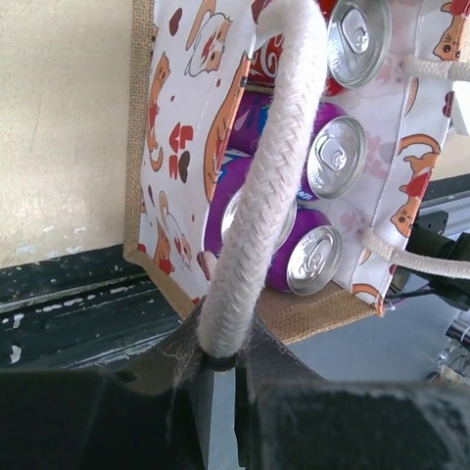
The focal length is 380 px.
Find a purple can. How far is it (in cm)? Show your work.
Pixel: (307, 259)
Edges: (290, 291), (328, 218)
Span in pixels = sqrt((328 - 290)**2 + (291 - 218)**2) = 82 px
True span ~ 5.9 cm
Distance from the camera = focal length * true span / span in pixels = 380 * 5.9 / 82 = 27.3 cm
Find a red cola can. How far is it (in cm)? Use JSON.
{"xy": [359, 23], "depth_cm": 21.4}
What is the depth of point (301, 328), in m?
0.243
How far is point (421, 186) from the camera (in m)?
0.244
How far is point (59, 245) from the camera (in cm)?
27.6
